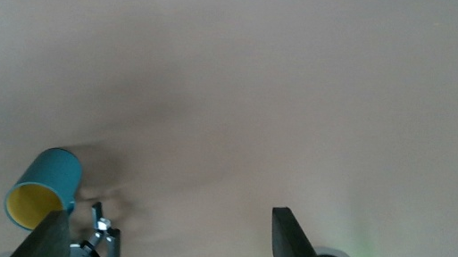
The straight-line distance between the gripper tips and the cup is 35.3 cm.
